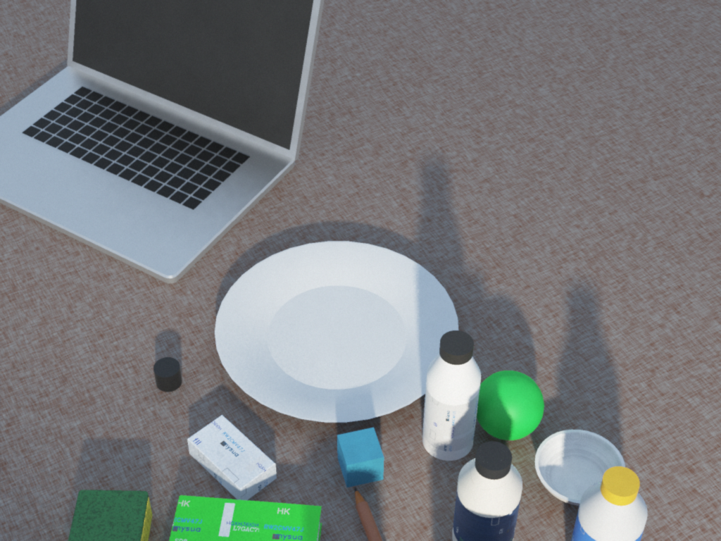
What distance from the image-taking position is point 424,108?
5.037ft

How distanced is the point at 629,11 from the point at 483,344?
2.203 feet

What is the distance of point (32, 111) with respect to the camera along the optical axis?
4.945 feet

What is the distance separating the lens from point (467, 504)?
3.347 feet

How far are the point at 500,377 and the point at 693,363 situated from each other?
0.23 m

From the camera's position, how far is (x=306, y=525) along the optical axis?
1.06 m

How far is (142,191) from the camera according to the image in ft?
4.60

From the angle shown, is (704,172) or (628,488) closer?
(628,488)

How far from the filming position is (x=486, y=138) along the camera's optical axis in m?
1.49

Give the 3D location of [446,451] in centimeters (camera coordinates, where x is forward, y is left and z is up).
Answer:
(114.0, -8.1, -17.1)

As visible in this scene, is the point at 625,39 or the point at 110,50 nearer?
the point at 110,50

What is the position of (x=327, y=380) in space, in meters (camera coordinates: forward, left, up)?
(1.213, 0.034, -0.111)

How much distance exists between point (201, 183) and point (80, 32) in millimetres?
298

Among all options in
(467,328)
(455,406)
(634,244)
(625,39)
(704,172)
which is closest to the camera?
(455,406)

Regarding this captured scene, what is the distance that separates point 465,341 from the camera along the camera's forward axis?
106.7 centimetres

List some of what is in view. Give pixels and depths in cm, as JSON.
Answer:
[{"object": "cube", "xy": [360, 457], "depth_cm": 110.9}, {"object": "ball", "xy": [510, 405], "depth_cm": 112.2}]

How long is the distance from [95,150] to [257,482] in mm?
532

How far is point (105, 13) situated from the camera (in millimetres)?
1513
